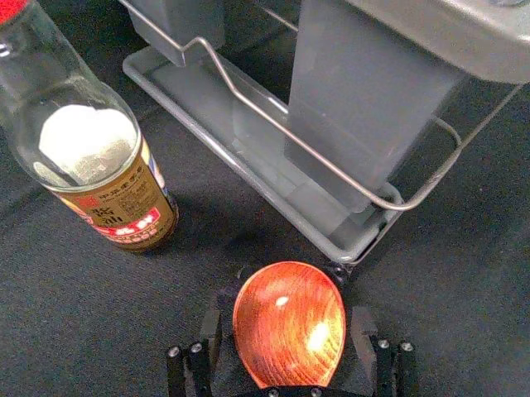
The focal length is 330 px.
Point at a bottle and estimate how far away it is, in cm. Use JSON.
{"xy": [74, 136], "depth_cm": 11.6}
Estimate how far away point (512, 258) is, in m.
0.214
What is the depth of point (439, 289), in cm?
20.4
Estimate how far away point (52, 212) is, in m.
0.218
